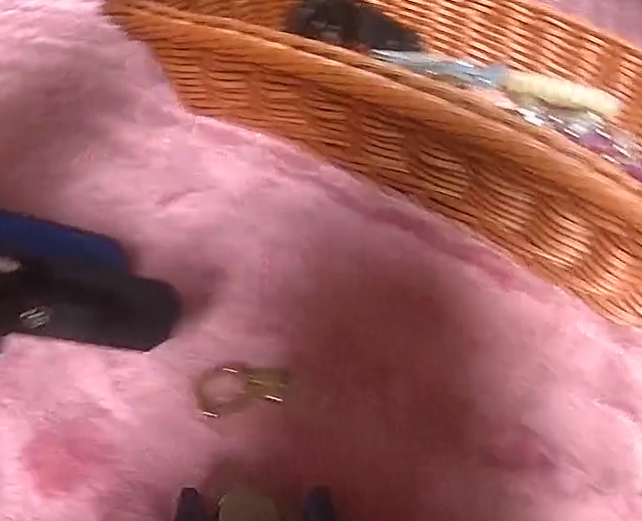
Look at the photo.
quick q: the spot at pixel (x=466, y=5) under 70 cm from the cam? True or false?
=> true
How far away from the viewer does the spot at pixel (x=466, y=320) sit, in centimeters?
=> 17.2 cm
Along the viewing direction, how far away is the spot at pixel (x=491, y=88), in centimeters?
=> 24.0 cm
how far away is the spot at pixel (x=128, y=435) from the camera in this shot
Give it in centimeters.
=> 13.0 cm
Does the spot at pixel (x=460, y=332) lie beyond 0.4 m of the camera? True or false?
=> false
